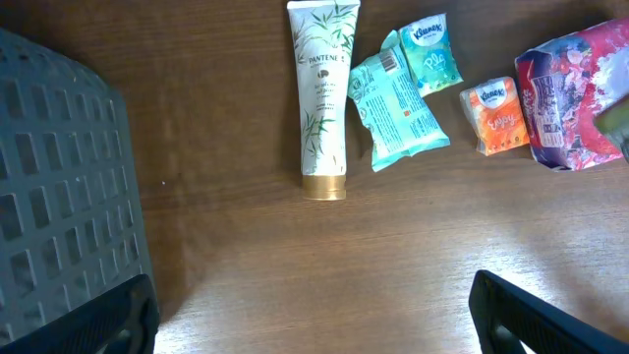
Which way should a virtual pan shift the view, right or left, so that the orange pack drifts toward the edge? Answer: left
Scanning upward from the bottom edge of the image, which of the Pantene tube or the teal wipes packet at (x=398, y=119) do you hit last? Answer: the Pantene tube
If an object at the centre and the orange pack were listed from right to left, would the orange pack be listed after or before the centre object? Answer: before
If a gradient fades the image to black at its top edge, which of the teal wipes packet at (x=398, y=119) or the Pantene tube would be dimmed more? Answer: the Pantene tube
